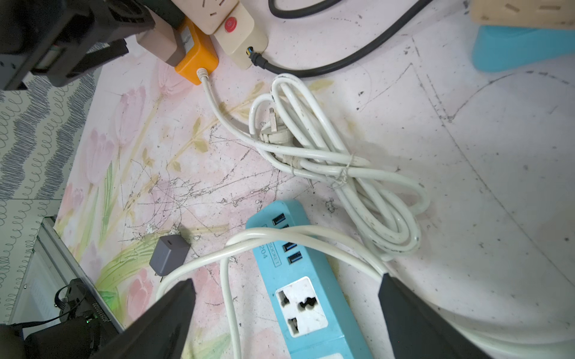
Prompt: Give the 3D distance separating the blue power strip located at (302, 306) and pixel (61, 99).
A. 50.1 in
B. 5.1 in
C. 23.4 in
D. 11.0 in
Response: C

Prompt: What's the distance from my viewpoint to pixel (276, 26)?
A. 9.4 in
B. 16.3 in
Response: A

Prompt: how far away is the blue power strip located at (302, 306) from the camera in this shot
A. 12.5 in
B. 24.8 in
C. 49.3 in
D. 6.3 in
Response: D

